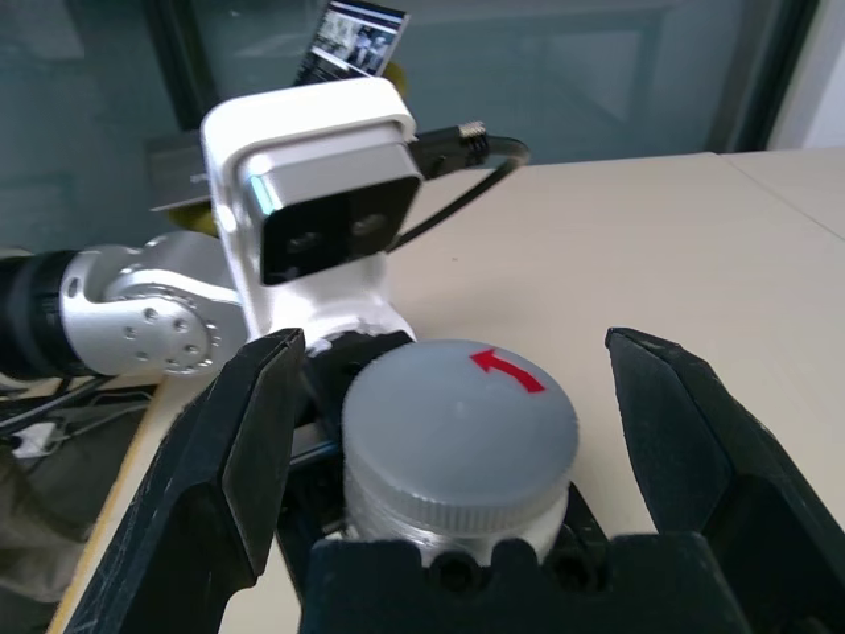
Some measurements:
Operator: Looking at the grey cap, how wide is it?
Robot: 1.9in
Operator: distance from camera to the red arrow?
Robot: 4.9in
